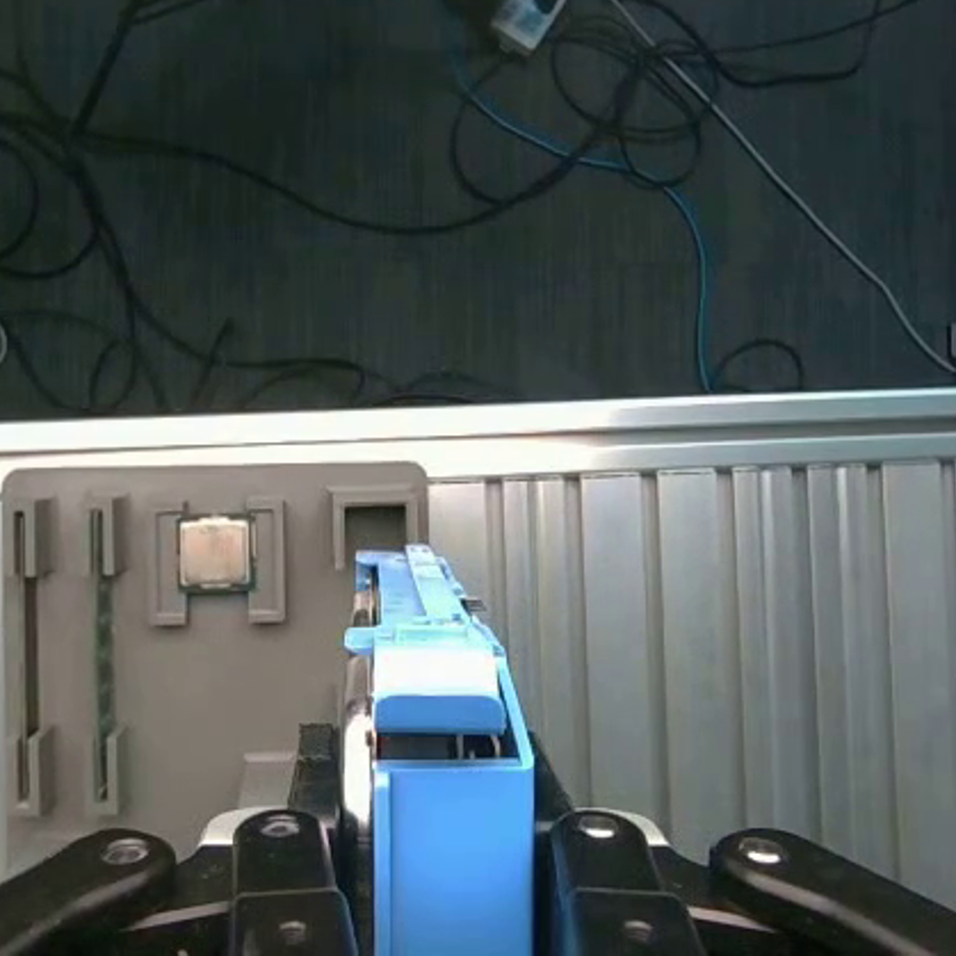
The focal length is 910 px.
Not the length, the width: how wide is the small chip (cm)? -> 3.3 cm.
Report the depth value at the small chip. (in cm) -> 42.5 cm.
